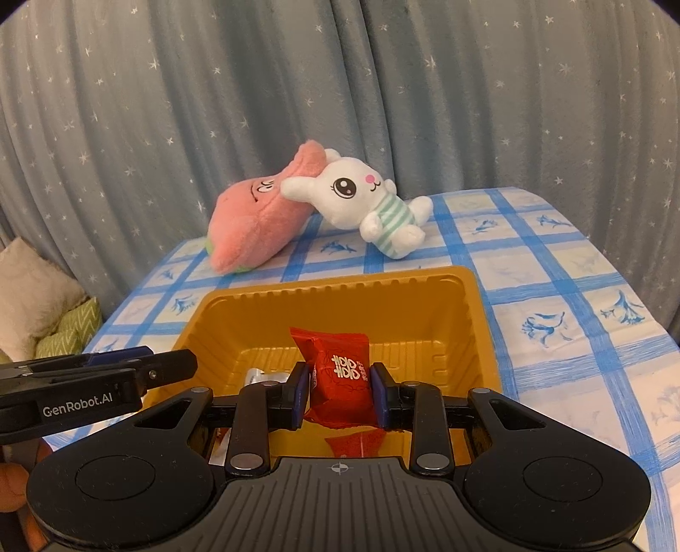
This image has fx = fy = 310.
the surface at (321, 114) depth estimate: 50.9 cm
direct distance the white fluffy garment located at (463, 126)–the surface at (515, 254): no white fluffy garment visible
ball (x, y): ball not found
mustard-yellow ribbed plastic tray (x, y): (475, 314)
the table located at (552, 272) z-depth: 32.4 cm
